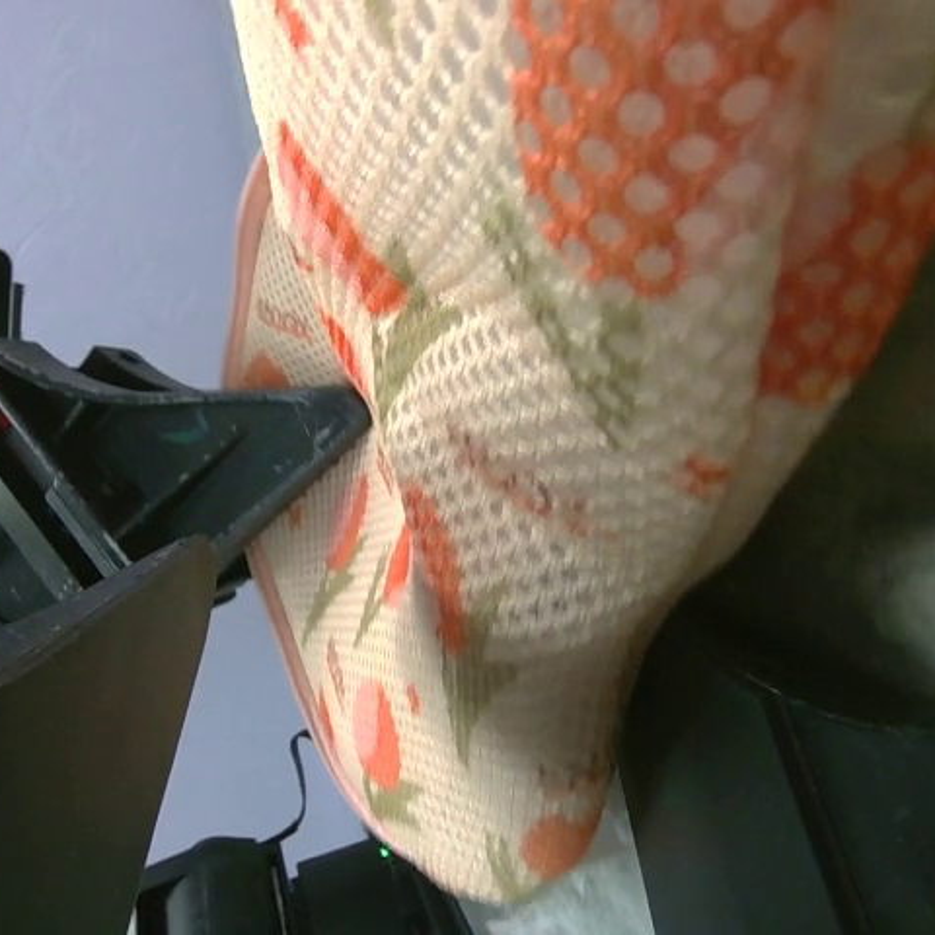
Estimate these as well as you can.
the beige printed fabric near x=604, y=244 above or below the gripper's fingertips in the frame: above
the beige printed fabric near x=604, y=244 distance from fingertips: 3.6in
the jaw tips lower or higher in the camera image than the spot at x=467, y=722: higher
